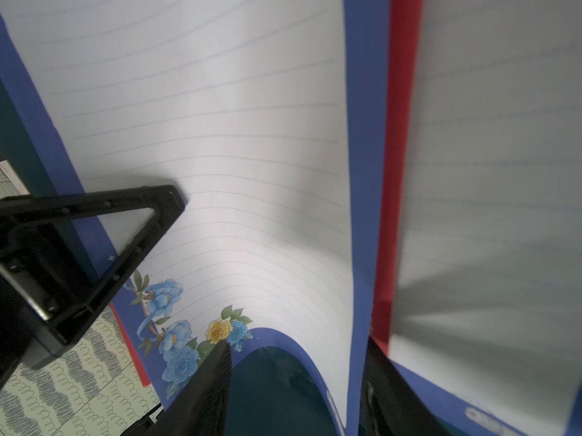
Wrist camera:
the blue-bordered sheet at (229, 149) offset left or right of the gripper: left by 0.028 m
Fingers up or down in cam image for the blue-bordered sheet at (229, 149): up
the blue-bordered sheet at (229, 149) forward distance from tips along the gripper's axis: 0.045 m
